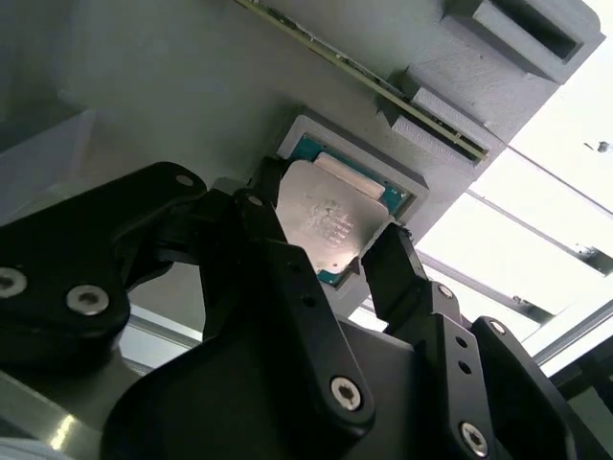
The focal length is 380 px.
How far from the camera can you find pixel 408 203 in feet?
0.479

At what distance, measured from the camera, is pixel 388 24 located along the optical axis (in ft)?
0.407

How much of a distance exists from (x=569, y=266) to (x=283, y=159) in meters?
0.149

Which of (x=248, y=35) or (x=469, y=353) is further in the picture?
(x=248, y=35)

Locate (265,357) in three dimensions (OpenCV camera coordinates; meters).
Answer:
(-0.007, 0.024, 0.071)

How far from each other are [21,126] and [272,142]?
8.3 cm

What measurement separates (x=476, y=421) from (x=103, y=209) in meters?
0.086

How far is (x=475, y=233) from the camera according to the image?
0.567ft

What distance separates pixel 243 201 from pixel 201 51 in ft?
0.204

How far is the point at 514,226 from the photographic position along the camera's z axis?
0.560 ft

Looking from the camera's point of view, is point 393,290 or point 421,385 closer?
point 421,385

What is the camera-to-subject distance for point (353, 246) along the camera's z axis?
15.2 centimetres

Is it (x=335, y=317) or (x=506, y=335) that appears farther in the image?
(x=506, y=335)

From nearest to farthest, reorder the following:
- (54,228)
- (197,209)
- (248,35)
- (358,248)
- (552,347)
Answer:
(54,228), (197,209), (248,35), (358,248), (552,347)

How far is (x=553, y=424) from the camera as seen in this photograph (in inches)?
3.23

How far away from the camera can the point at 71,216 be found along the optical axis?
75mm

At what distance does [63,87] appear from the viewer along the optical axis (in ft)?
0.458

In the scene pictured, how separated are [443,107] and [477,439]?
90mm

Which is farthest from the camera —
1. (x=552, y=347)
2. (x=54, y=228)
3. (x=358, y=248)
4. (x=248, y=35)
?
(x=552, y=347)

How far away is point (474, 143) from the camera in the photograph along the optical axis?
11.8cm

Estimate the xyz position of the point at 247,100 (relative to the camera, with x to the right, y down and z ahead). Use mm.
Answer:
(-21, -47, 139)

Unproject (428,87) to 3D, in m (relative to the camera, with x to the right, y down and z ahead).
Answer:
(0.043, -0.049, 0.132)

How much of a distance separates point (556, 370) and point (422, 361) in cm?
18.4
